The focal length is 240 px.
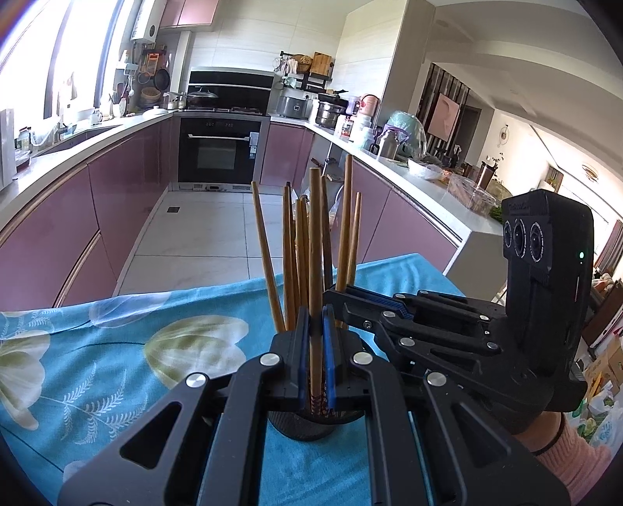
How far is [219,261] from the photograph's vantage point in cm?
145.0

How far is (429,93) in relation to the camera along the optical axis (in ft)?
8.81

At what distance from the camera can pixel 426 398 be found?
0.198 ft

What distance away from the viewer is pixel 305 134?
2.06m

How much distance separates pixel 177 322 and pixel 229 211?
6.054ft

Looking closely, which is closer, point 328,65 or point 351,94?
point 351,94

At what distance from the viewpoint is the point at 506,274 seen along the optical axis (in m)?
0.83

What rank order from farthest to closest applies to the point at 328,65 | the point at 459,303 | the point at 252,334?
the point at 328,65, the point at 252,334, the point at 459,303

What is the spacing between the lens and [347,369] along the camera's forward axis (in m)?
0.08

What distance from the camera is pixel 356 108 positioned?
1601 mm

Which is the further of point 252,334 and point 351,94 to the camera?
point 351,94

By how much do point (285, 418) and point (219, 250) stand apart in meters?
1.50

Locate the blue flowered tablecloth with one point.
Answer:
(117,350)

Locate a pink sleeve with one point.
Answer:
(576, 463)

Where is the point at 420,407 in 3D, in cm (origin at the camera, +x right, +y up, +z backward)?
(3.6, -5.2, -6.2)

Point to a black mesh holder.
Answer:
(308, 424)

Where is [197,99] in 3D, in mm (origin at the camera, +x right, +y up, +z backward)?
(-1118, 1464, -1761)

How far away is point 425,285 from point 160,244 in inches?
63.75

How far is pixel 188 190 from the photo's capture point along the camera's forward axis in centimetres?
210.7

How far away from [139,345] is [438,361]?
29.8cm
